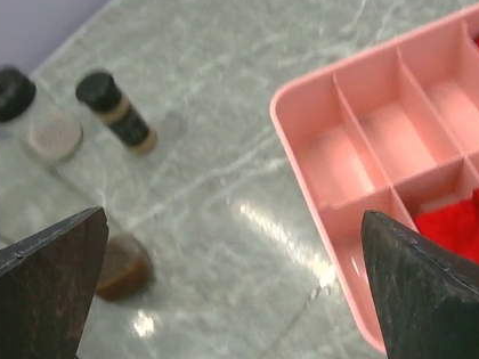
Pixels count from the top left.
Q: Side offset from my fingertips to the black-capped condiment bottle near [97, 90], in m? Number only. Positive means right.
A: -0.140
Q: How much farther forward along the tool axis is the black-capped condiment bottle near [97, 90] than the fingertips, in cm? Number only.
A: 24.5
